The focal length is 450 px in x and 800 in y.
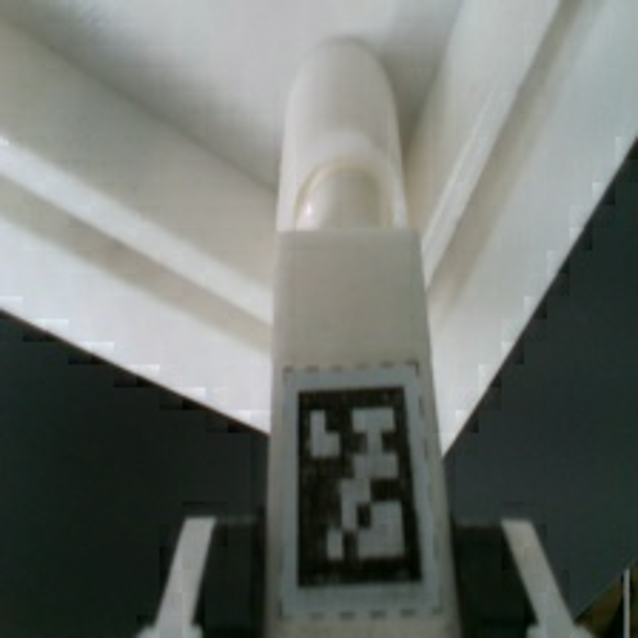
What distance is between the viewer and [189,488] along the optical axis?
0.209 m

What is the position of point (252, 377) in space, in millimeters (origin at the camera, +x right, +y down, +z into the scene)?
(-22, 11, 139)

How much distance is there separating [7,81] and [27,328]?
0.073 meters

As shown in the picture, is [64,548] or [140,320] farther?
[64,548]

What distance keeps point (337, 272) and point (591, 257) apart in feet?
0.373

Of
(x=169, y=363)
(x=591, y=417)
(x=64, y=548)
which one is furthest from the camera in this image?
(x=64, y=548)

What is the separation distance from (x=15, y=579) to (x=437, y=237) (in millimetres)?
253

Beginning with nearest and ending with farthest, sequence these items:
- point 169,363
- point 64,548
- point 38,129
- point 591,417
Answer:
point 38,129 < point 169,363 < point 591,417 < point 64,548

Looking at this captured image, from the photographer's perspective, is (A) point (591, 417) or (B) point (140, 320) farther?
(A) point (591, 417)

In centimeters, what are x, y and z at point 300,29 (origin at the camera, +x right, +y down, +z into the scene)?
(-0.6, -4.4, 12.3)

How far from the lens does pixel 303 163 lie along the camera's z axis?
0.368 ft

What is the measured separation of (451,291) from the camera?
0.406 ft

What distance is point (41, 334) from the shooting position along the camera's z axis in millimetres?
169

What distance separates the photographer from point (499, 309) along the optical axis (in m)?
0.124

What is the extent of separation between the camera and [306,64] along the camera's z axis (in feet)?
0.410

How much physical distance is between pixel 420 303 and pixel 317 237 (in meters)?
0.020

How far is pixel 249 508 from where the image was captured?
21.6 centimetres

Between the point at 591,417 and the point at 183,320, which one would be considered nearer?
the point at 183,320

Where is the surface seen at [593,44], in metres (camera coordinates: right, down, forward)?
(0.057, -0.032, 0.095)

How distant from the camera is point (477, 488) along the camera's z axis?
0.208 m

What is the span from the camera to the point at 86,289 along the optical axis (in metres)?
0.125

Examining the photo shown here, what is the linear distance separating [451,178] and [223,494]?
14.2cm

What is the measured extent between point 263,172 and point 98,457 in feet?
0.385
